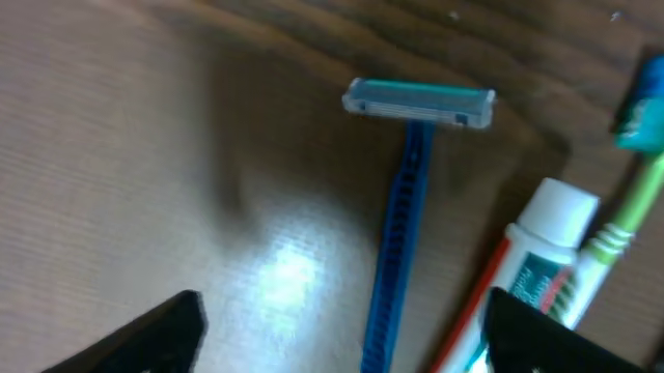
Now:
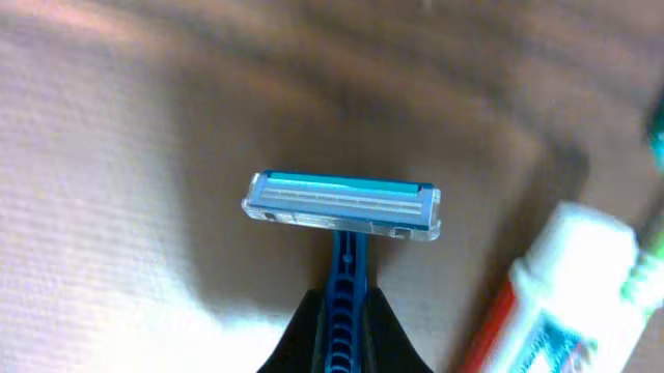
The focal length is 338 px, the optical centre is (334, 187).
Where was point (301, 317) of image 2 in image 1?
on the gripper
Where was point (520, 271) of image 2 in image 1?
[512, 226]
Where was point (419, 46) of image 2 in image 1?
[451, 53]
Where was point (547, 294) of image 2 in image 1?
[532, 239]
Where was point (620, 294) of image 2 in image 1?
[589, 253]
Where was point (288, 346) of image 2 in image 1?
on the gripper
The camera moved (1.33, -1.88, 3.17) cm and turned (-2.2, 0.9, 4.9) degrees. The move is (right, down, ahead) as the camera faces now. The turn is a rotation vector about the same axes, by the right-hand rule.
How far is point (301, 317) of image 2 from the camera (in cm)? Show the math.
Same point in image 1: it moves with the camera, so can't triangulate
Depth ≈ 7.4 cm
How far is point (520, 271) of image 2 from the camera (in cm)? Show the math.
Same point in image 1: (512, 226)
Lens distortion: small
Without the rotation = (512, 226) rotated by (2.2, -0.9, -4.9) degrees = (507, 198)
Disparity in y = 198 - 271 = -73 px
Pixels from centre = 198 - 187 = 11 px
Depth = (focal length * move down - pixels from centre * move ahead) / disparity = (338 * (-1.88) - 11 * 3.17) / (-73) = (-635.44 - 34.87) / (-73) = -670.31 / (-73) = 9.2 cm
